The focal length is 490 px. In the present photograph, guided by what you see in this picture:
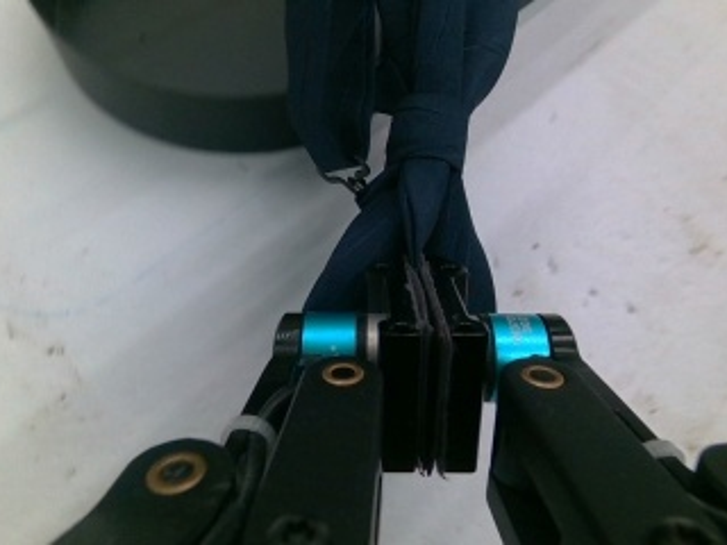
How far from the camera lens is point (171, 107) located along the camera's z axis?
161 mm

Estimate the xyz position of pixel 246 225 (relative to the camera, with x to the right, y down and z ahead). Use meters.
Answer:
(-0.040, -0.016, 0.170)

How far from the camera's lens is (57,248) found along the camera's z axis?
0.524 feet

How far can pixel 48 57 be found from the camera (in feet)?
0.63

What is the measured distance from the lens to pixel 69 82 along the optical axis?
0.19m

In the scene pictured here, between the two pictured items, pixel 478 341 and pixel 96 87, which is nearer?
pixel 478 341

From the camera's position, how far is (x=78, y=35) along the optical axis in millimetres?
195

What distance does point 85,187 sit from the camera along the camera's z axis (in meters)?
0.17

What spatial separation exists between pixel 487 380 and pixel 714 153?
18.8 cm

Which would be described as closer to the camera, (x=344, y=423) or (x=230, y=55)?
(x=344, y=423)

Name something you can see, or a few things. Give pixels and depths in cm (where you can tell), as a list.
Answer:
- bow tie (416,194)
- tray wall (176,103): 15.8 cm

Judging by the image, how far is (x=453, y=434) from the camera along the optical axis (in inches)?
3.32

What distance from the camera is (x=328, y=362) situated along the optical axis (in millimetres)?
77

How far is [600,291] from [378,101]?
105 millimetres

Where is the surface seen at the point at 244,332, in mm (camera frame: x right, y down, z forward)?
(-37, 19, 155)

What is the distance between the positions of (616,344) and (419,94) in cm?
11.3

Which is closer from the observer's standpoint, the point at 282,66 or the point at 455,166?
the point at 455,166

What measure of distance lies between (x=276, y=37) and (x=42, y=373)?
0.507ft
